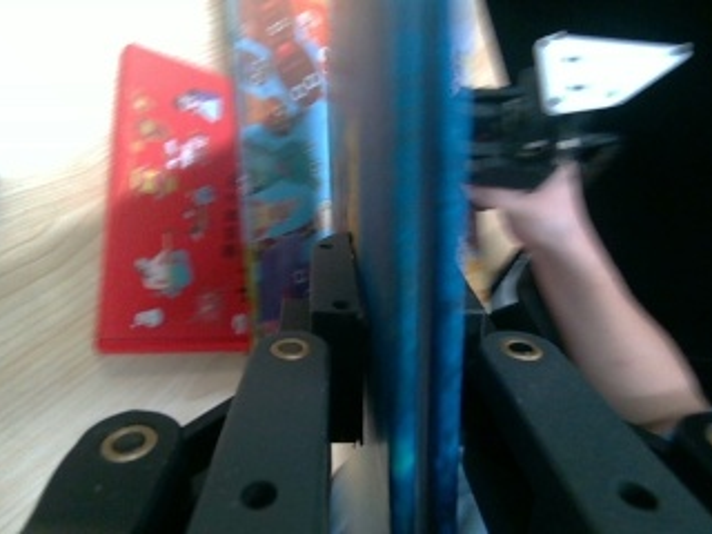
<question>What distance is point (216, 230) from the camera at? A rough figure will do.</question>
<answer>30 cm</answer>
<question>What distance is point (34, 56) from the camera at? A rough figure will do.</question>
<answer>24 cm</answer>
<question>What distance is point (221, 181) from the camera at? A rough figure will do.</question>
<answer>30 cm</answer>
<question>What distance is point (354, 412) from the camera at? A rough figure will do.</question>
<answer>9 cm</answer>
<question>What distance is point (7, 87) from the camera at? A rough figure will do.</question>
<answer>23 cm</answer>
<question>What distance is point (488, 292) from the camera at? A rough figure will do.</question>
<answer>51 cm</answer>
